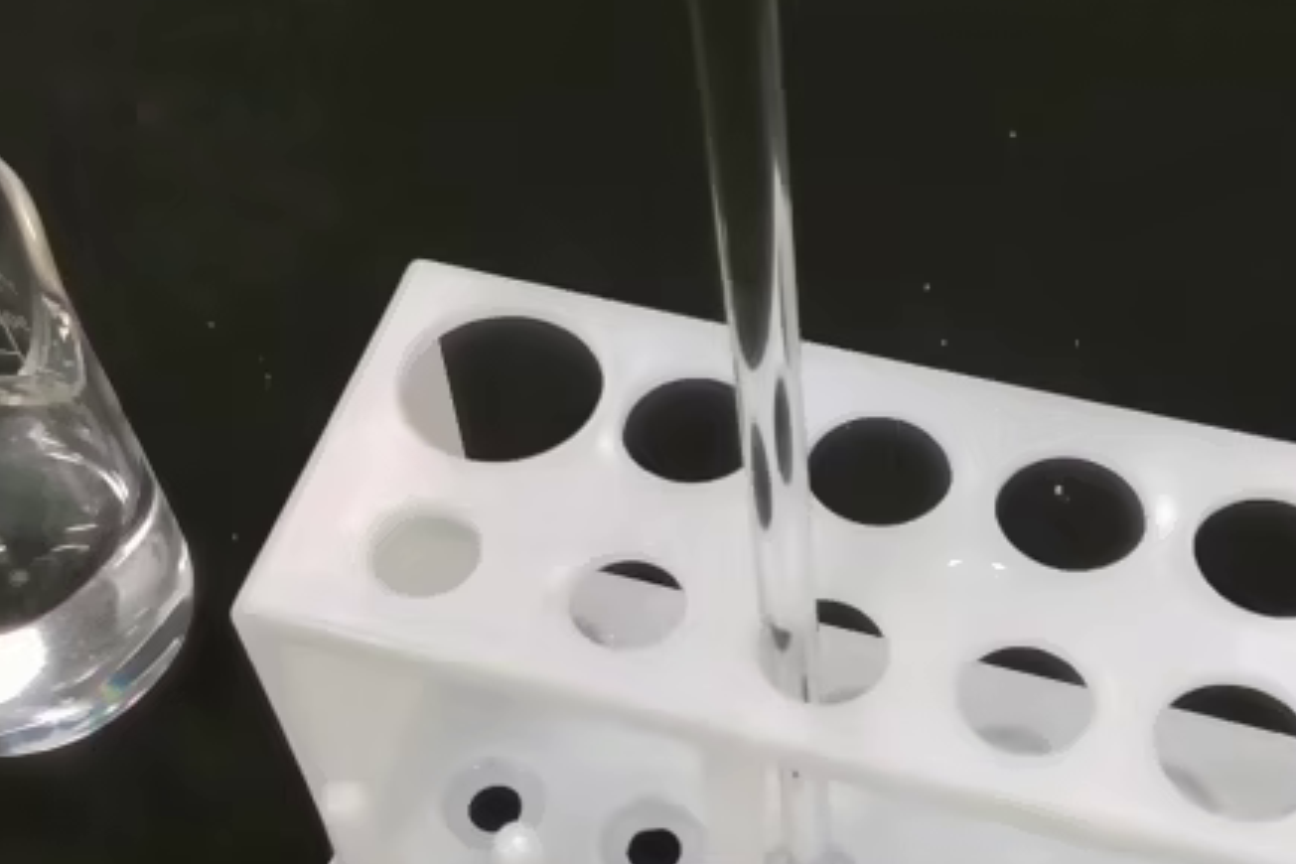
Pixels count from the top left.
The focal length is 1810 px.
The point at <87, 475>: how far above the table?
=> About 2.4 inches.
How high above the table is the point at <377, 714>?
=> About 2.3 inches.
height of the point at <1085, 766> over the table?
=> About 3.5 inches.
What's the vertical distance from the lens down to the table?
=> About 11.9 inches.
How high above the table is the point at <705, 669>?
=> About 3.5 inches.
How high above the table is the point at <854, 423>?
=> About 3.4 inches.
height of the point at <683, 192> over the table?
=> About 0.0 inches.
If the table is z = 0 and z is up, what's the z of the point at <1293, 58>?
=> About 0.0 inches.
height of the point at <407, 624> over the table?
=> About 3.5 inches.
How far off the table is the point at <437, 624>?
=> About 3.5 inches.
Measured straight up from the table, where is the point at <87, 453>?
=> About 2.6 inches.
